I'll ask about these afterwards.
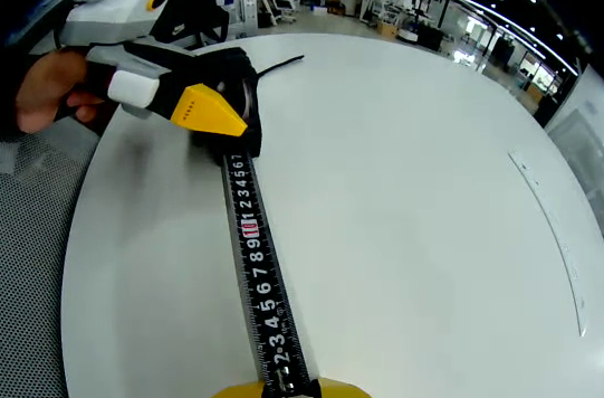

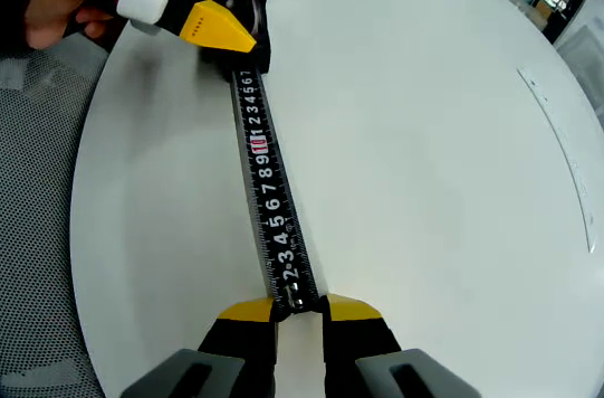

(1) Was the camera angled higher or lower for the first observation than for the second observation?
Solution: higher
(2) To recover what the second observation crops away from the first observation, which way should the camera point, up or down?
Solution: up
